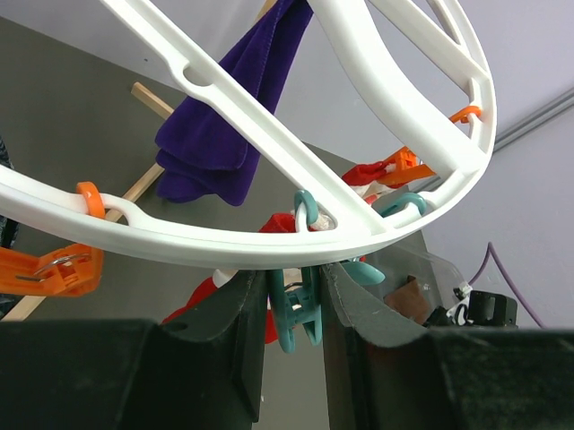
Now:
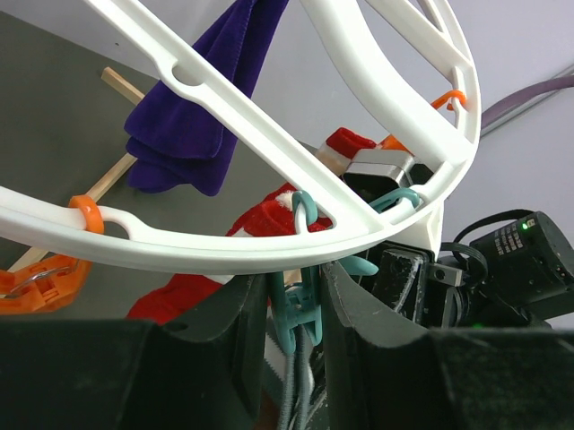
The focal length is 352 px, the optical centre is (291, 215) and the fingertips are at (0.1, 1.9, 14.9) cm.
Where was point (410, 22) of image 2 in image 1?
[424, 33]
